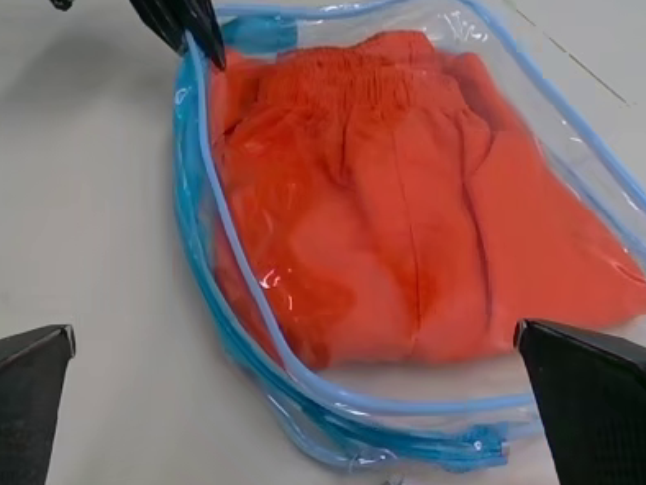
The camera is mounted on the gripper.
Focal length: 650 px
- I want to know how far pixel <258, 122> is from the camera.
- 29.7 cm
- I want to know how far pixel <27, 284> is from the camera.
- 26.1 cm
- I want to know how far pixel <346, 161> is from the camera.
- 27.8 cm
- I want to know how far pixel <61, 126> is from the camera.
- 32.7 cm
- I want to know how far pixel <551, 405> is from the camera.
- 9.5 cm
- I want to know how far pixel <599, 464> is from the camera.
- 8.0 cm
